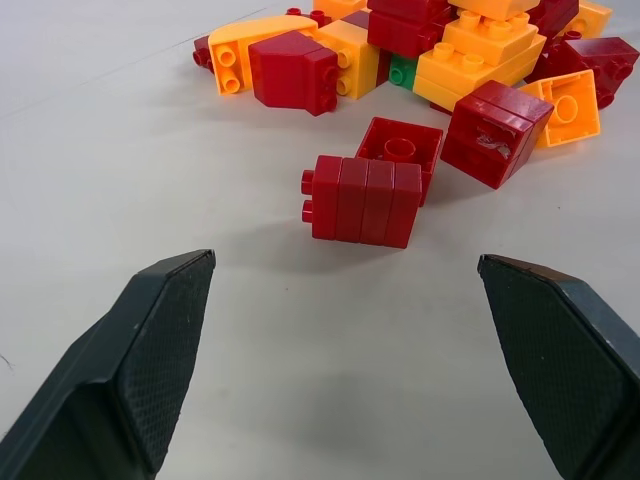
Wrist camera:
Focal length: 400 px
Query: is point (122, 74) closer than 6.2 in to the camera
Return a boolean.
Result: False
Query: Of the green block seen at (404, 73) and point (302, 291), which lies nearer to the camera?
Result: Point (302, 291).
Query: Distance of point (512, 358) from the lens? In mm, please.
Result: Approximately 87 mm.
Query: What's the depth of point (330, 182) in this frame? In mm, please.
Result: Approximately 142 mm.
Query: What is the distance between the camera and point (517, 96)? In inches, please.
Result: Approximately 7 in.
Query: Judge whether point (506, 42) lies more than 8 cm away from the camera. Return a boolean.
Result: True
